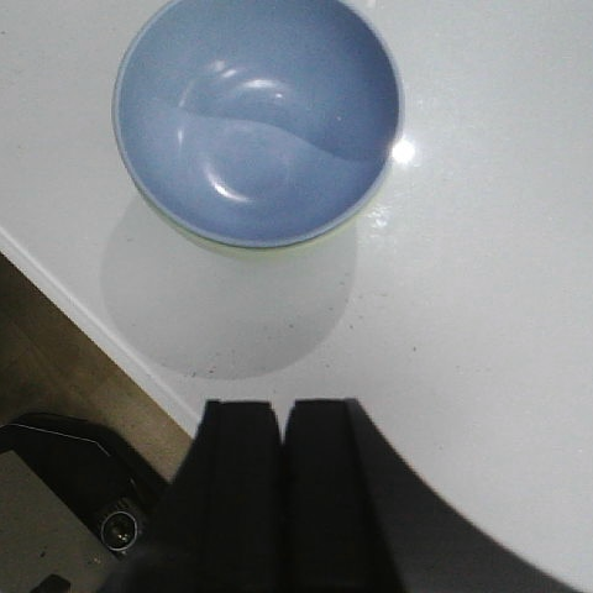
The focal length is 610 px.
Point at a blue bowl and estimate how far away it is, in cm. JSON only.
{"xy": [257, 105], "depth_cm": 34.2}
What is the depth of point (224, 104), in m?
0.34
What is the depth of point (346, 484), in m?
0.09
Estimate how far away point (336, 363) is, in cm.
31.9
